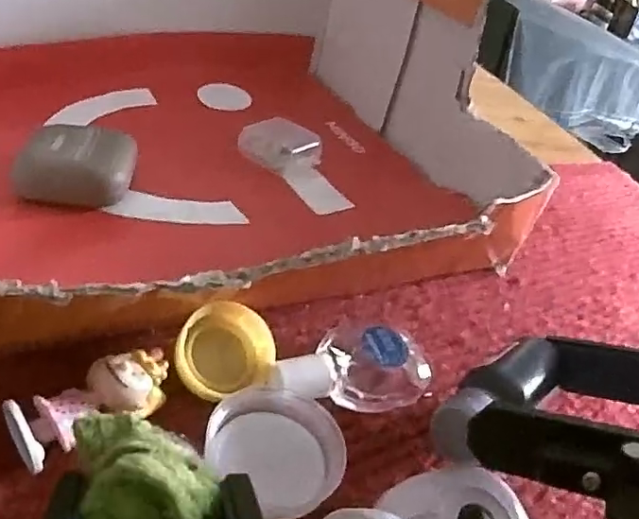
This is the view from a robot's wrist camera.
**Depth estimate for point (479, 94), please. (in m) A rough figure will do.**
0.53 m

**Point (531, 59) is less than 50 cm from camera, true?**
no

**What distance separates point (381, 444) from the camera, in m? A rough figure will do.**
0.18 m

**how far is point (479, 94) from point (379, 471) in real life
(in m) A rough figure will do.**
0.44 m

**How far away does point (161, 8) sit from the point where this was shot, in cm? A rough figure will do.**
32 cm

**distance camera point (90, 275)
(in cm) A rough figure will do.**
19 cm

